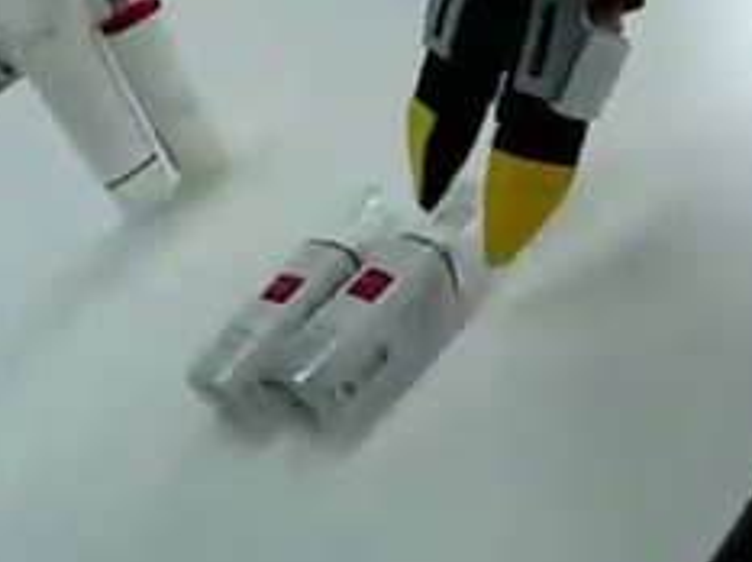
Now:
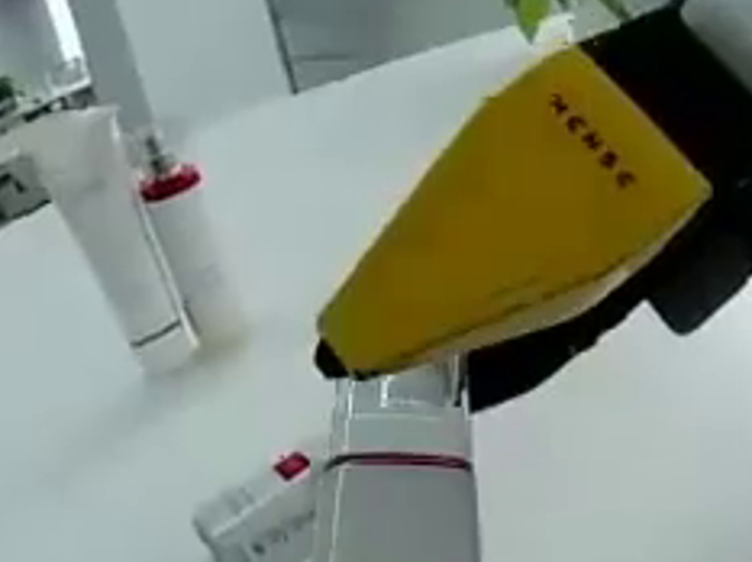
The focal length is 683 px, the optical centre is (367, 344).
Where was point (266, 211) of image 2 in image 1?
[248, 43]
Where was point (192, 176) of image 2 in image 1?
[151, 2]
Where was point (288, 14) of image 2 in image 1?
out of view
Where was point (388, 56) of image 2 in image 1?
out of view
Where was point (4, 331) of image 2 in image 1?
out of view
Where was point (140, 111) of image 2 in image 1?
out of view
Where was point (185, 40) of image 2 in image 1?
out of view
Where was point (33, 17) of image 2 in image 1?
out of view
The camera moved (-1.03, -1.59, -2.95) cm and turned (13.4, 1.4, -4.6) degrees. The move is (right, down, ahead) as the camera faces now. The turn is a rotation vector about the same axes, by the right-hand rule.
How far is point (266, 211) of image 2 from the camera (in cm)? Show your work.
Match in image 1: (248, 43)
Lens distortion: too large to triangulate
Depth ≈ 72.1 cm
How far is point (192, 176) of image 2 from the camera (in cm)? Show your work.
Match in image 1: (151, 2)
Lens distortion: too large to triangulate
Depth ≈ 42.3 cm
